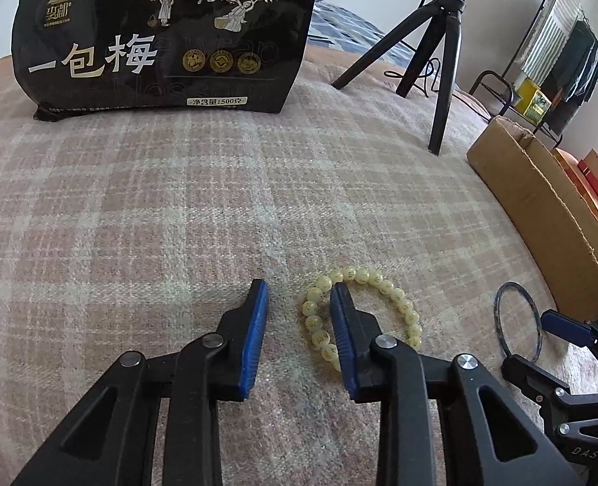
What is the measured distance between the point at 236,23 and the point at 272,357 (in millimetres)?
197

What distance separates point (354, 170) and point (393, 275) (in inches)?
3.21

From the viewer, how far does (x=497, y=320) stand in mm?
146

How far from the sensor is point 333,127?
0.702ft

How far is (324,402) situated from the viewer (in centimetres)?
10.1

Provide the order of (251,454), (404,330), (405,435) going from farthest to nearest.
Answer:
(404,330), (251,454), (405,435)

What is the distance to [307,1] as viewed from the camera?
0.438ft

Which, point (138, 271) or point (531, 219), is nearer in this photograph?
point (138, 271)

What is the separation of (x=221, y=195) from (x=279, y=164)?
0.046 metres

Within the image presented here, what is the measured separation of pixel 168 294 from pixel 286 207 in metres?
0.078

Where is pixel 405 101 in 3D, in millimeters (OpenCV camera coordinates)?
(145, -186, 313)

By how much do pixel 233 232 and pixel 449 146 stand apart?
27.5 cm

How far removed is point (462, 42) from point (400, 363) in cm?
222.0

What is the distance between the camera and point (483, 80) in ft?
4.774

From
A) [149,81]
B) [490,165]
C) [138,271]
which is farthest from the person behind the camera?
[490,165]

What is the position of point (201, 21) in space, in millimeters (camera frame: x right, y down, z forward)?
(-66, -145, 129)

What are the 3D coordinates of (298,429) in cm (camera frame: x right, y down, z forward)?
(0.0, 7.5, 9.2)

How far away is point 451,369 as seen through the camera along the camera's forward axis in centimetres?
6.8

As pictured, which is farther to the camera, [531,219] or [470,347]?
[531,219]

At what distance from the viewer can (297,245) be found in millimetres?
140

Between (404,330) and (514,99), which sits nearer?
(404,330)

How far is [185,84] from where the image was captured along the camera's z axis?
0.525 feet

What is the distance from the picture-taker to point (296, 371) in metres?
0.106
